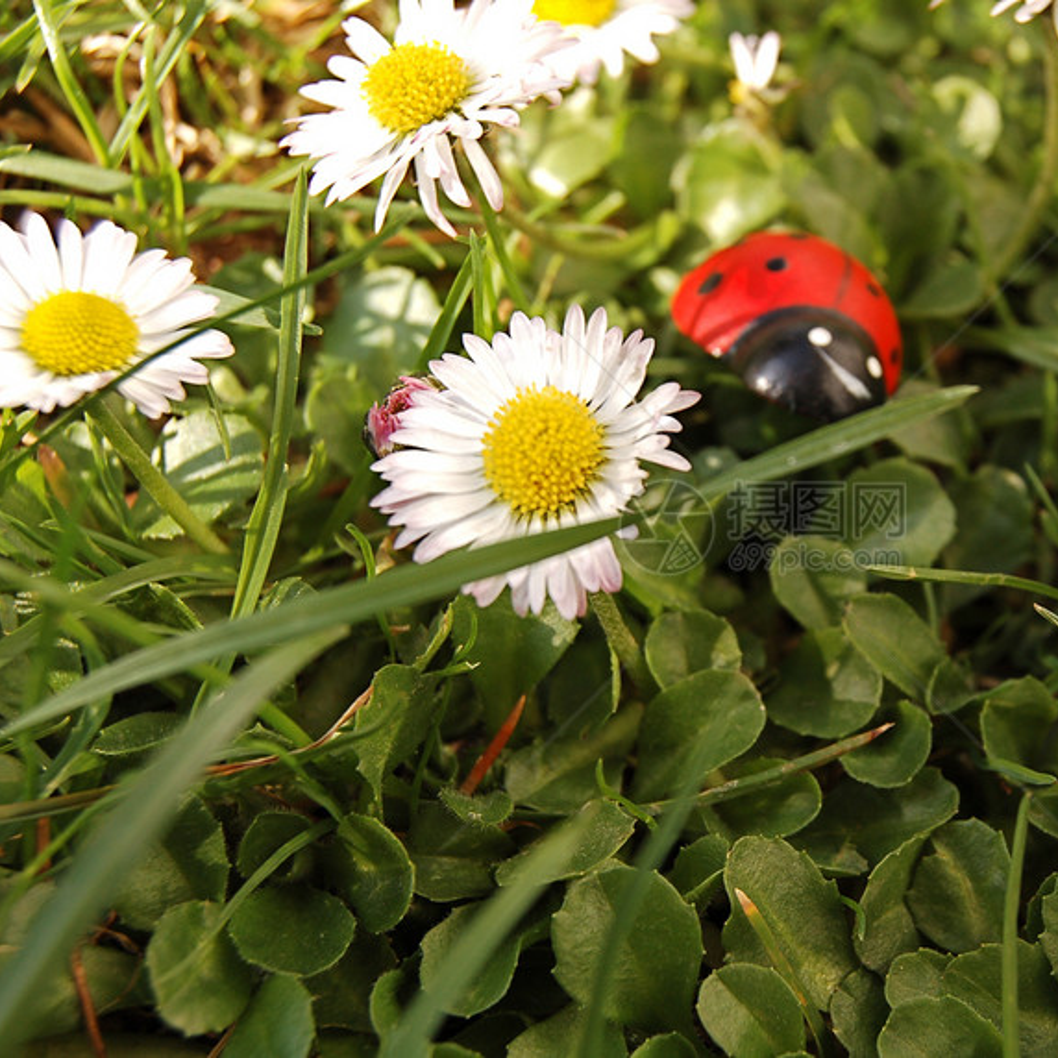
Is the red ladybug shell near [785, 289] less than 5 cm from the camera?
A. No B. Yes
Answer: A
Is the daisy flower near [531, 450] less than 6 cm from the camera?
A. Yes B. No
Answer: B
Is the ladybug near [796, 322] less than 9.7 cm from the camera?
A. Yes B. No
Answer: B
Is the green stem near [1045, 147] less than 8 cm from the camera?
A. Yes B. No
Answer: B
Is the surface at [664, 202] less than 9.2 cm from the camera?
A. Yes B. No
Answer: B
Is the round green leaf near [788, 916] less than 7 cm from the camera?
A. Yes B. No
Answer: B
